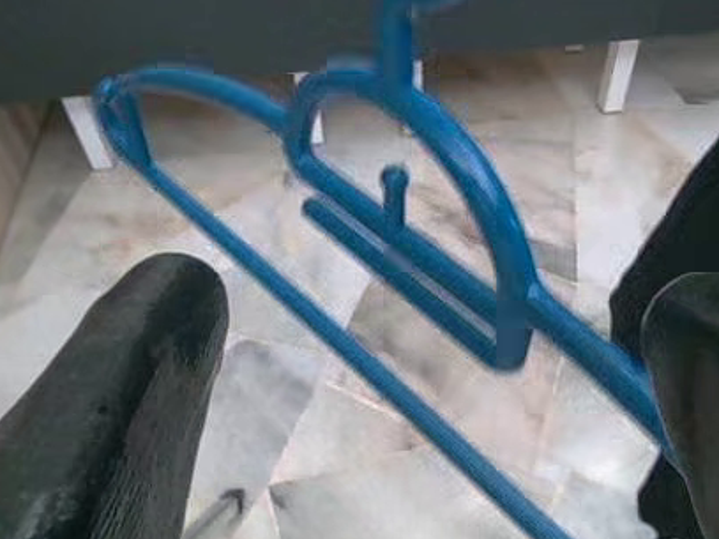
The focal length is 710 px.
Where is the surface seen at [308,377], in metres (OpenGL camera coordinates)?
(-0.072, -0.153, -1.001)

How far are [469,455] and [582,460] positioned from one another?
0.75 m

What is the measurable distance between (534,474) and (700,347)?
33.61 inches

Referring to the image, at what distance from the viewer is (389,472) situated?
895mm

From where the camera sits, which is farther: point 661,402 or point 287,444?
point 287,444

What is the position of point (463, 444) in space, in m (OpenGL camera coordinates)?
(0.032, -0.054, -0.217)

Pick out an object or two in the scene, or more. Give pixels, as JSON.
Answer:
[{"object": "thin blue plastic hanger", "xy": [403, 228]}]

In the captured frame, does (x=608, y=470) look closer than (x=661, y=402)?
No

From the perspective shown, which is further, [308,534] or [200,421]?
[308,534]

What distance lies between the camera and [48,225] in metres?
1.24

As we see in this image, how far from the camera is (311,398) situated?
0.98 metres

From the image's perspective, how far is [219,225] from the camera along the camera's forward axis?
0.27 meters

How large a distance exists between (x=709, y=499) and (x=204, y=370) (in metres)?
0.07

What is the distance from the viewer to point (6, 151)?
4.109 ft

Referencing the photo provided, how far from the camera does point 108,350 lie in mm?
73

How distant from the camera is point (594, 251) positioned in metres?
1.13

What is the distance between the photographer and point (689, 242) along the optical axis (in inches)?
16.87

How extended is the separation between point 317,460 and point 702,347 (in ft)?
2.84
